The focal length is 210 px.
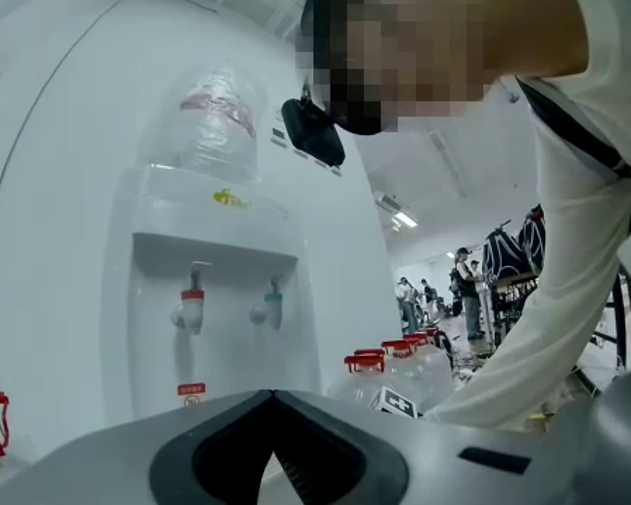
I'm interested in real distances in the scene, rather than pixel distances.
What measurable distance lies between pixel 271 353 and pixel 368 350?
21.22 inches

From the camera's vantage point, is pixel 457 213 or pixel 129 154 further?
pixel 457 213

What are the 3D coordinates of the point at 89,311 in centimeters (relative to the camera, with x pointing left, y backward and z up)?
(45.1, -27.0, -10.4)

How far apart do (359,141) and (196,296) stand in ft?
13.752

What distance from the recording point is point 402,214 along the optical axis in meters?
5.757

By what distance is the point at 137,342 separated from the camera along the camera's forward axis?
159 millimetres

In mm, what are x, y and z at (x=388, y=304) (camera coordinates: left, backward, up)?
(-428, -1190, -291)

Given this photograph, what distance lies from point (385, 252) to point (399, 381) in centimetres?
92.1

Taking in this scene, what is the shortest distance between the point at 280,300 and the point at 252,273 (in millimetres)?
63

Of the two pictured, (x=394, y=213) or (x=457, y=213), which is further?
(x=457, y=213)

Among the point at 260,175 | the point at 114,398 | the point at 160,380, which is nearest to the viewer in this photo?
the point at 114,398

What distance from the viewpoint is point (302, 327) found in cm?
32.8

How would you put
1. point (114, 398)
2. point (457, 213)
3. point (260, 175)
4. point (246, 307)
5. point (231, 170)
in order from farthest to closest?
point (457, 213) → point (260, 175) → point (231, 170) → point (246, 307) → point (114, 398)

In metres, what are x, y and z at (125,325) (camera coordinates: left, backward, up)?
(0.183, -0.147, -0.066)

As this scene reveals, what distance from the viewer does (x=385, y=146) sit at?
390.5 cm

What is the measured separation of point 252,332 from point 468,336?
4411mm

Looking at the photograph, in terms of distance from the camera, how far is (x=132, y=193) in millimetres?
195

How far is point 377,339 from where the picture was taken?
99.4cm

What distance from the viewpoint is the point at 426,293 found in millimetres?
6744

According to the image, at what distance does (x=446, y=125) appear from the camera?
3495 millimetres

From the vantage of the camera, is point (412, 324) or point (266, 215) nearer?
point (266, 215)

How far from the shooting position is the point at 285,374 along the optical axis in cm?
28.5

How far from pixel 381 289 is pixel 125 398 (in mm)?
1199
